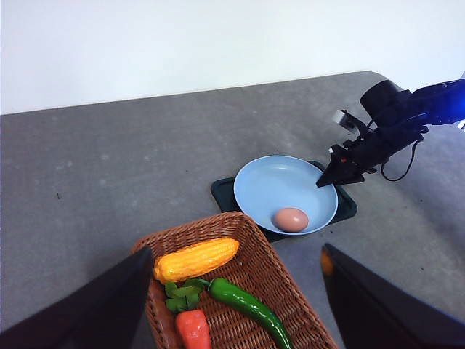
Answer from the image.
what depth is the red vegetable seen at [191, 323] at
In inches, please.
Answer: 16.4 inches
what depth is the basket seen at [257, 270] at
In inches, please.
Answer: 20.0 inches
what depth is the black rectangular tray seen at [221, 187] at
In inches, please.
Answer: 26.2 inches
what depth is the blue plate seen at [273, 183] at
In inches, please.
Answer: 27.3 inches
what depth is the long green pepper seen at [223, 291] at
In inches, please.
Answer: 18.1 inches
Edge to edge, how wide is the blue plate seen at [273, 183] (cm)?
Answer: 20.4 centimetres
